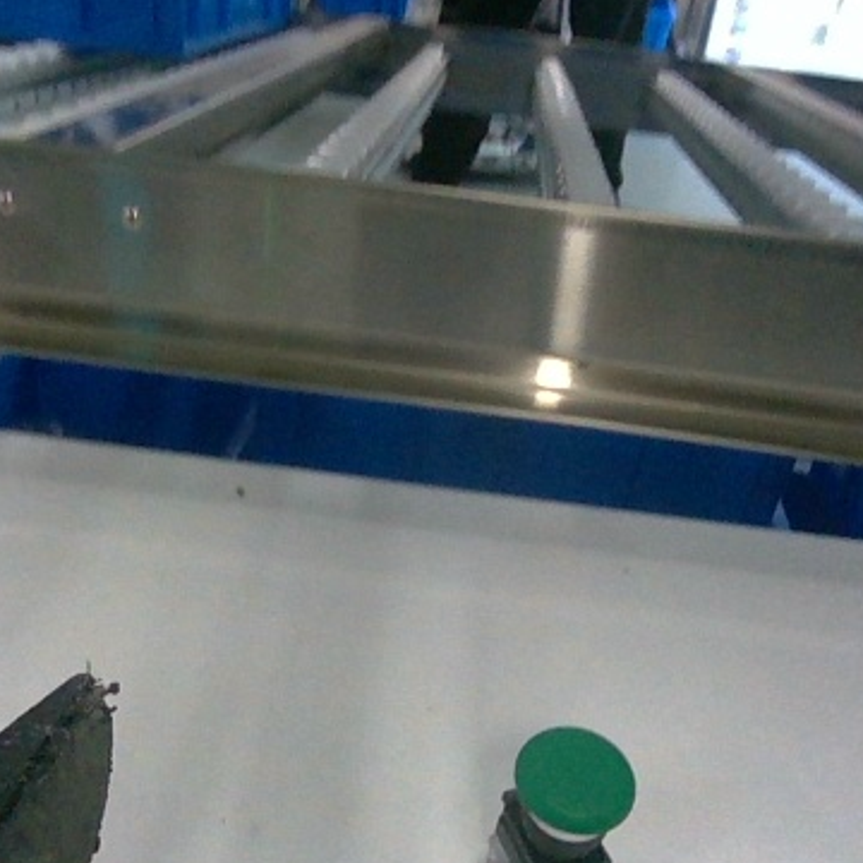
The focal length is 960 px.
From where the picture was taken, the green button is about 30 cm away.
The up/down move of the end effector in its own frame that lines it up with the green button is 16 cm down.
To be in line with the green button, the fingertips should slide 4 cm to the right.
